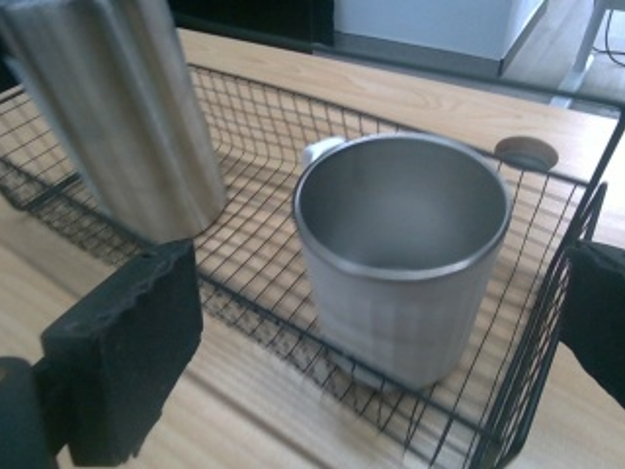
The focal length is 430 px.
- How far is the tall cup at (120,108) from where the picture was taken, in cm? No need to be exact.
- Roughly 24 cm
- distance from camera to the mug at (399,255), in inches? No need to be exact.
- Roughly 9 in
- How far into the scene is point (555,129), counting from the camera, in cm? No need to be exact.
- Roughly 36 cm
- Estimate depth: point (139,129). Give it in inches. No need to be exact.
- Roughly 10 in
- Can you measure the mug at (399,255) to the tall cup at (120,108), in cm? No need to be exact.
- Roughly 17 cm
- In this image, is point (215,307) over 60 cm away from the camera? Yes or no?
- No
